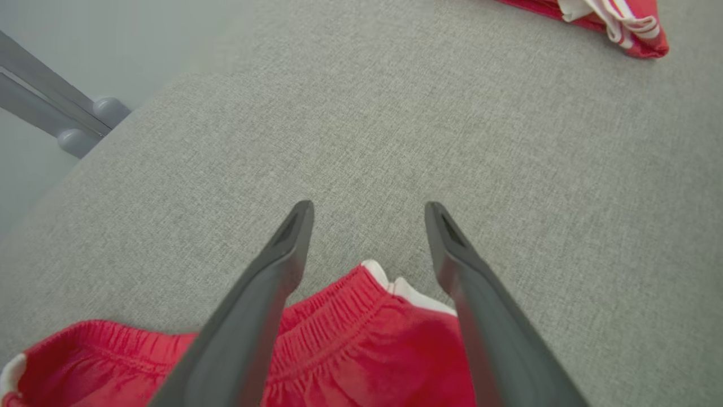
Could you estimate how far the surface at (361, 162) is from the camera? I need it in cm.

17.4 centimetres.

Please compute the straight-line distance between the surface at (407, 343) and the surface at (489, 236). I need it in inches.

3.2 inches.

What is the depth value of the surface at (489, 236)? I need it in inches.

6.0 inches.

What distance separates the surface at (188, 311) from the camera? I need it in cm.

14.7 centimetres.

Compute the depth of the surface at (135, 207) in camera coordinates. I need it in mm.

178 millimetres.

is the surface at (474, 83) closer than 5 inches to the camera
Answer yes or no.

No.

